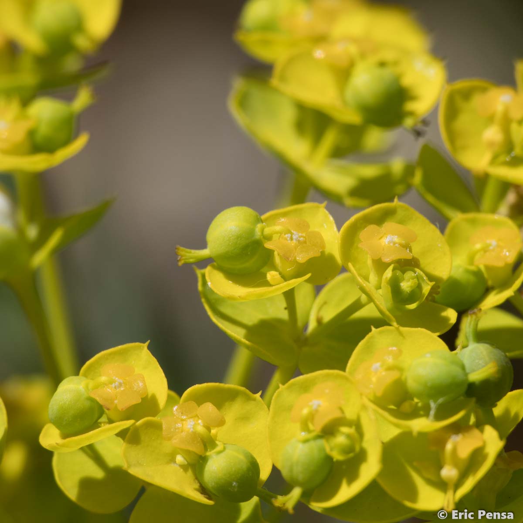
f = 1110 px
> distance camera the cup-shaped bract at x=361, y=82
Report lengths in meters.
I'd say 0.076 meters.
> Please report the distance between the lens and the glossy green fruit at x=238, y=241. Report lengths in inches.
It's roughly 2.4 inches from the lens.
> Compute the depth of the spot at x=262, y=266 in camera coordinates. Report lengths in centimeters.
It's 6.4 centimeters away.
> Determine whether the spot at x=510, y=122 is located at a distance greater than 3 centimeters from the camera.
yes
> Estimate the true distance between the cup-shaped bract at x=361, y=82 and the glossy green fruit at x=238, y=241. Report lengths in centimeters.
Around 1.9 centimeters, point to point.
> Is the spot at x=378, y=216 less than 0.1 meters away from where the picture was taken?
yes
